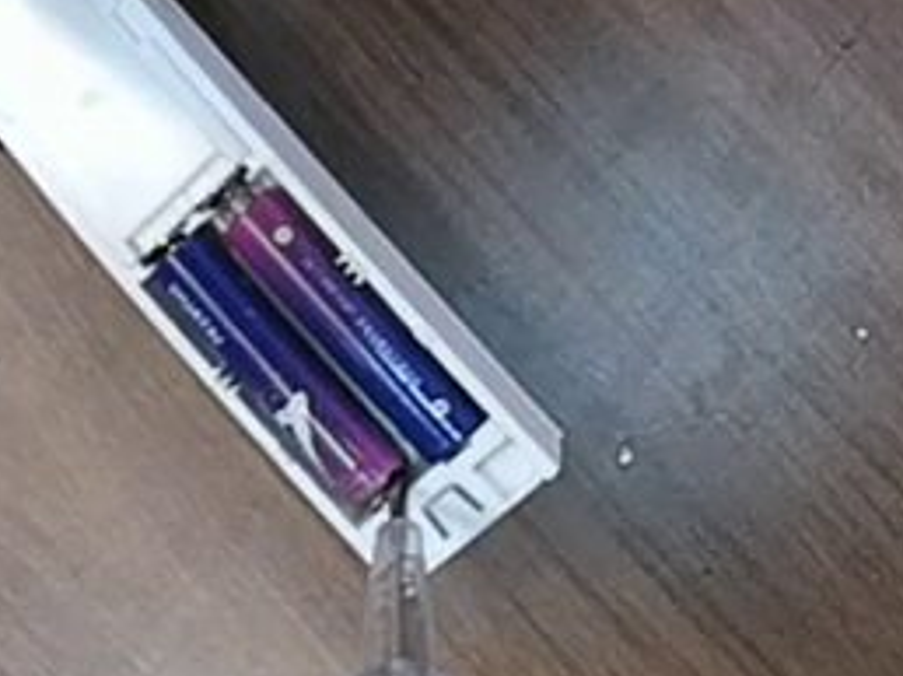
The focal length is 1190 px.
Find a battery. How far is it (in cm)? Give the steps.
Pixel: (274, 239)
Endpoints: (243, 206), (459, 450)
Size in pixels = √((459 − 243)² + (450 − 206)²) = 326 px
Actual size ≈ 4.3 cm
Depth = focal length × actual size / size in pixels = 1190 × 4.3 / 326 = 15.7 cm
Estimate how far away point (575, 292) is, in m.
0.181
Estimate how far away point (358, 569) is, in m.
0.179
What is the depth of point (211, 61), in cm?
16.5
